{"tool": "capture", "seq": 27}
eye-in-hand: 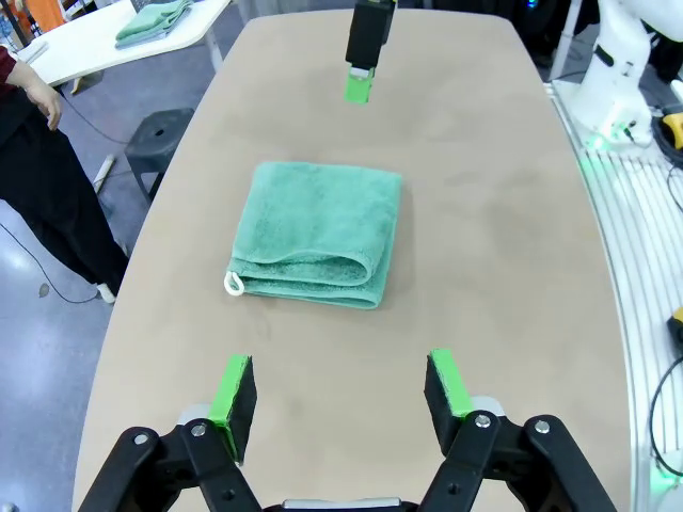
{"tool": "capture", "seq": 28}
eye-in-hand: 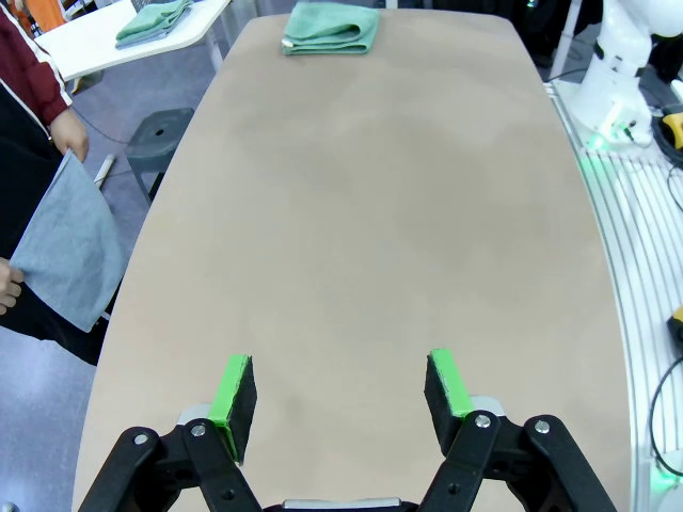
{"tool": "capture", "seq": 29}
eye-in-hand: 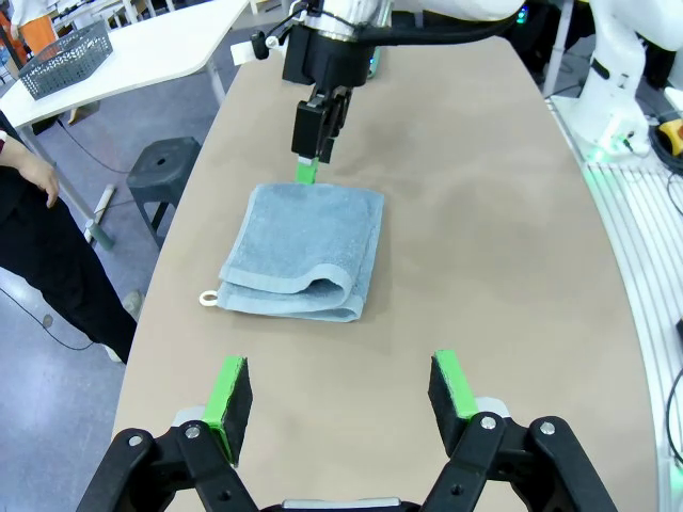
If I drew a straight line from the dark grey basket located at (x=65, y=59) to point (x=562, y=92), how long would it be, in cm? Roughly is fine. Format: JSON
{"result_cm": 264}

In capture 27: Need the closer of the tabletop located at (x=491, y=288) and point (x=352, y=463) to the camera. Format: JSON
{"result": "point (x=352, y=463)"}

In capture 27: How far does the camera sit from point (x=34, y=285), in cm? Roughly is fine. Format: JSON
{"result_cm": 155}

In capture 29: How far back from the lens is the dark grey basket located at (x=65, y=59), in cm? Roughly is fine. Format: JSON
{"result_cm": 97}

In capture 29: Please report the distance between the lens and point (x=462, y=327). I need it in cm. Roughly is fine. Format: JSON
{"result_cm": 39}

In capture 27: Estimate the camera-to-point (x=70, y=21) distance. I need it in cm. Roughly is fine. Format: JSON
{"result_cm": 242}

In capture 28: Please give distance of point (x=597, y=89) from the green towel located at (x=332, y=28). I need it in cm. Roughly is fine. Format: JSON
{"result_cm": 55}

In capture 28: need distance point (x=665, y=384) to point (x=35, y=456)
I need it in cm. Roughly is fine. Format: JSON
{"result_cm": 203}

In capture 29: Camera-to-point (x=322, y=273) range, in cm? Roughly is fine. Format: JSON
{"result_cm": 41}

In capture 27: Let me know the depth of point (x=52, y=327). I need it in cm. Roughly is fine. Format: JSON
{"result_cm": 142}

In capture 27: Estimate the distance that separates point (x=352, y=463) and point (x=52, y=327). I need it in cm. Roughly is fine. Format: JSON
{"result_cm": 173}

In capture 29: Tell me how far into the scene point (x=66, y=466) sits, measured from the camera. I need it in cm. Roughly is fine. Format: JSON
{"result_cm": 113}

